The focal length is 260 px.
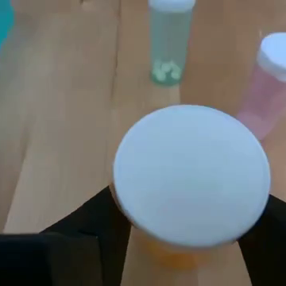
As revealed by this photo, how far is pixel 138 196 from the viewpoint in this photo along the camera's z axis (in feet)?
0.235

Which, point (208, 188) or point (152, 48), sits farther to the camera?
point (152, 48)

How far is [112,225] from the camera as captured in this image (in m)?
0.070

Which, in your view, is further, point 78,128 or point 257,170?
point 78,128

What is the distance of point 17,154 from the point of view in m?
0.159

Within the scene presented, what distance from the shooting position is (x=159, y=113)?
0.084m

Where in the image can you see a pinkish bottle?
(279, 75)

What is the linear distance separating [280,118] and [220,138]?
0.388 ft

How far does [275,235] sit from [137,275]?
7.7 centimetres

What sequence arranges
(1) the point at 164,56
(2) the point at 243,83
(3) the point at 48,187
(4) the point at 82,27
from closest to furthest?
1. (3) the point at 48,187
2. (1) the point at 164,56
3. (2) the point at 243,83
4. (4) the point at 82,27

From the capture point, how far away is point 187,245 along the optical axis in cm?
6.6

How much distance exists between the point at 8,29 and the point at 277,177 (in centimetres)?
24.0

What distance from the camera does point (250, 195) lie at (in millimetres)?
71

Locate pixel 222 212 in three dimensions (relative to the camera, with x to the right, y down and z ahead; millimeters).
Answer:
(22, 19, 69)

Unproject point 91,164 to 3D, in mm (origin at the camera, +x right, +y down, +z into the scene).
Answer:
(-30, 13, 154)

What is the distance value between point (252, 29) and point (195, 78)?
9.0cm

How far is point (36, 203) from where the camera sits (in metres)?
0.141

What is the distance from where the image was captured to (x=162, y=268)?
0.400 feet

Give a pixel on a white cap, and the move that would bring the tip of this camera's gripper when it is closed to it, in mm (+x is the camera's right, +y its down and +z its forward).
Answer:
[191, 175], offset (-4, -11, -34)
